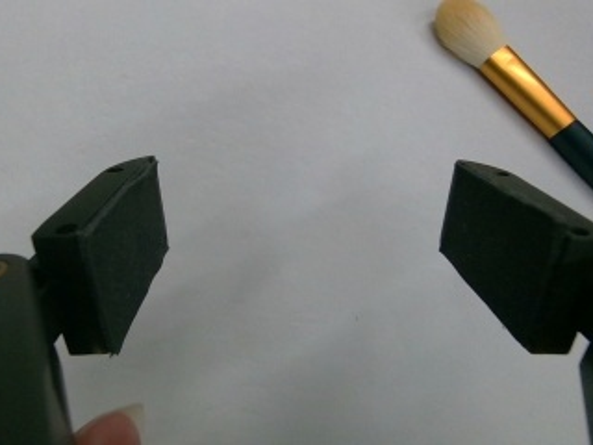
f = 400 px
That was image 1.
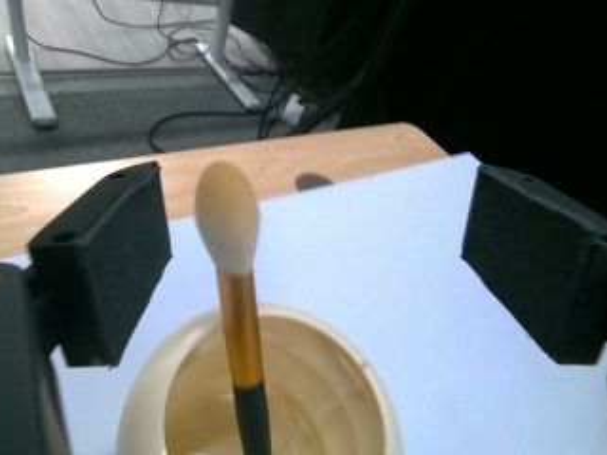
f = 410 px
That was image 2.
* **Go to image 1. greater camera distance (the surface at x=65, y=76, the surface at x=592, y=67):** the surface at x=592, y=67
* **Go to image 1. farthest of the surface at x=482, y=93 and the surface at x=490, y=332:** the surface at x=482, y=93
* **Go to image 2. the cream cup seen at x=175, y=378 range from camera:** 0.15 metres
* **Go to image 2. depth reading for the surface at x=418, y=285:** 0.35 metres
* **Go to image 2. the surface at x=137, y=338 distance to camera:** 0.25 metres
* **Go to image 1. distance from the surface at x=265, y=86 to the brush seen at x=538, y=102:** 0.12 metres
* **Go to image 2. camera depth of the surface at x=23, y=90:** 1.27 metres
